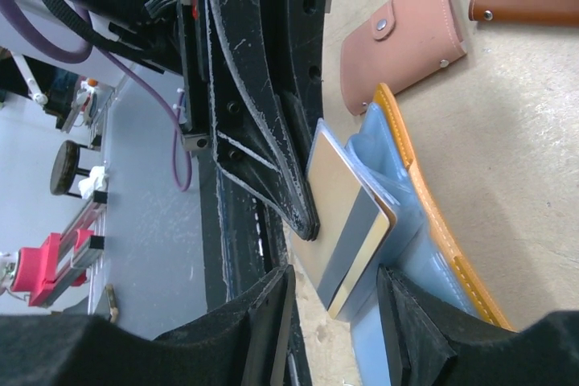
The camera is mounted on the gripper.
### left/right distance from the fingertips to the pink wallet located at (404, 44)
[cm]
right 5.3

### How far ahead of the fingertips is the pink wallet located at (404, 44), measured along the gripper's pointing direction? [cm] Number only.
19.1

